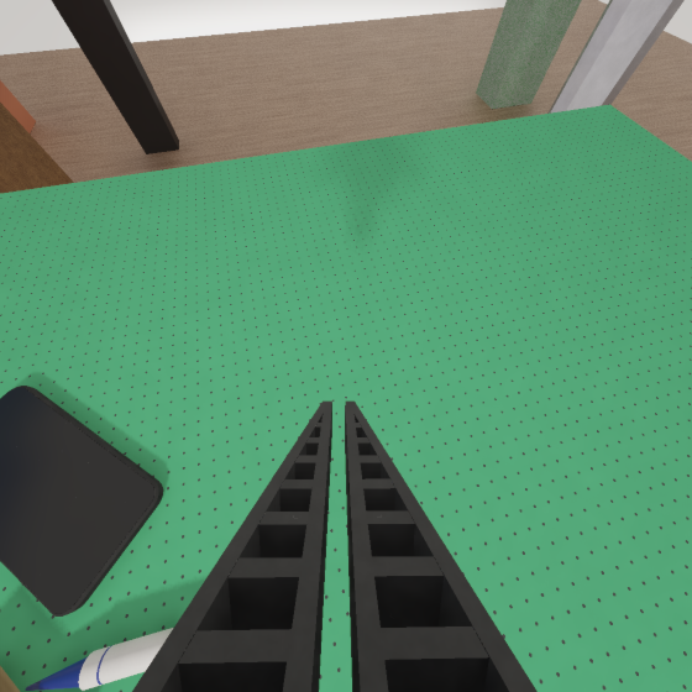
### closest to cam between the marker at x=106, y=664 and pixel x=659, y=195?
That's the marker at x=106, y=664.

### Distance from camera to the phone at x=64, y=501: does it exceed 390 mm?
nope

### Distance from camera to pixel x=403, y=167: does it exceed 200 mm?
yep

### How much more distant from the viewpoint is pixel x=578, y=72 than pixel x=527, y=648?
Around 715 mm deeper.

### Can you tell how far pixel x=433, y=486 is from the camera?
I'd say 189 mm.

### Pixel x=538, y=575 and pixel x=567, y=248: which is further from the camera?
Pixel x=567, y=248 is more distant.

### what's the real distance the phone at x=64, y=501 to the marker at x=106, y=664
~96 mm

